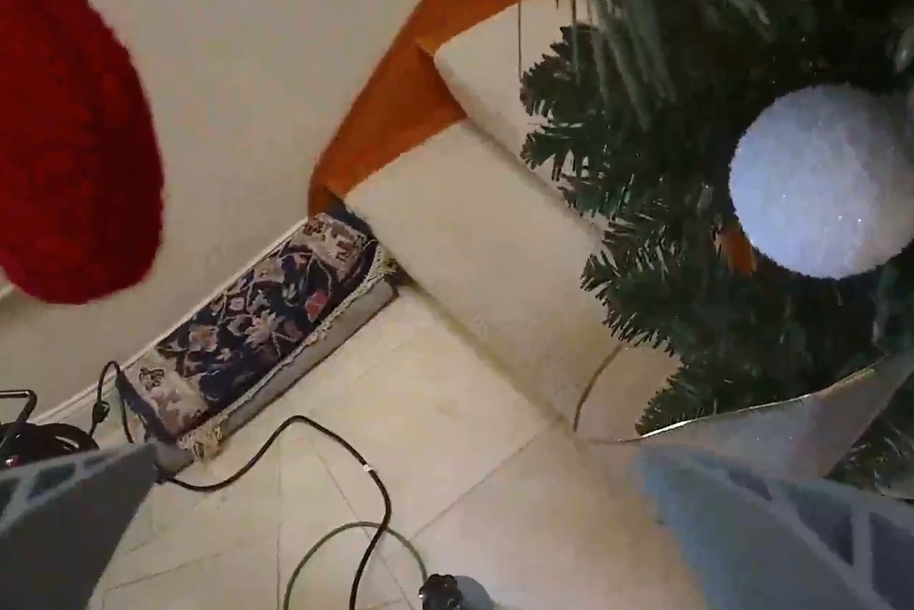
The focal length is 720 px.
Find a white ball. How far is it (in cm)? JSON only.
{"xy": [832, 188], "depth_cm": 22.2}
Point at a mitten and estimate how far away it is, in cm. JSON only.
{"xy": [1, 111], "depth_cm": 10.9}
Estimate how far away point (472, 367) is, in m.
1.415
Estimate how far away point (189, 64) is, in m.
1.480
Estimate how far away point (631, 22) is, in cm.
16.7
